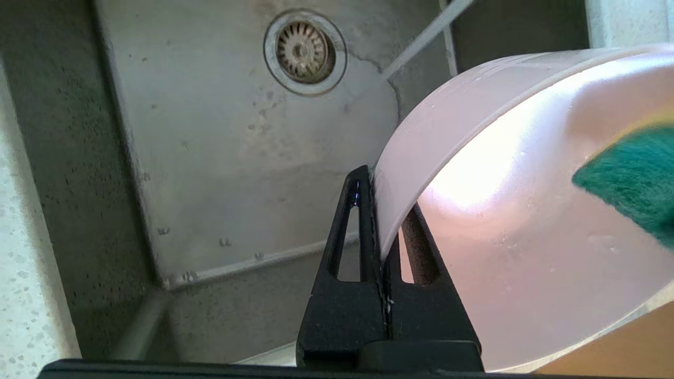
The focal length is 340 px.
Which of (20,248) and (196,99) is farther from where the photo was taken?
(196,99)

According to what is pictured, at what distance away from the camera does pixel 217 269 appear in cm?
44.2

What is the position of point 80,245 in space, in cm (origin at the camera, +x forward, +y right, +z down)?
(24.8, -18.7, 3.8)

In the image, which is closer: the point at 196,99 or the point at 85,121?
the point at 85,121

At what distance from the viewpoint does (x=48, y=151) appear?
230 mm

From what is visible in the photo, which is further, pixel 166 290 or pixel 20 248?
pixel 166 290

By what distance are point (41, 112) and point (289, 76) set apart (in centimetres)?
29.6

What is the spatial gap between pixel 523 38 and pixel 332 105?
263 millimetres

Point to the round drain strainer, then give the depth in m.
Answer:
(304, 52), 0.479 m

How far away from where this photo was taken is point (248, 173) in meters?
0.455

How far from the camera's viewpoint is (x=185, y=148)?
42.5 centimetres

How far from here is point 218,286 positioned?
42.1 cm

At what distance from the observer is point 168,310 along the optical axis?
14.81 inches

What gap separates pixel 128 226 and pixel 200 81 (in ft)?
0.640

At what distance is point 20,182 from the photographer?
19.3 cm

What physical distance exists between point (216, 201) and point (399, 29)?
14.73 inches

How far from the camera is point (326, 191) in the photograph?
49.4 cm

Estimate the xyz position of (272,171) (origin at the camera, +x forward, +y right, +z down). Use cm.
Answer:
(46.6, -8.8, -2.9)
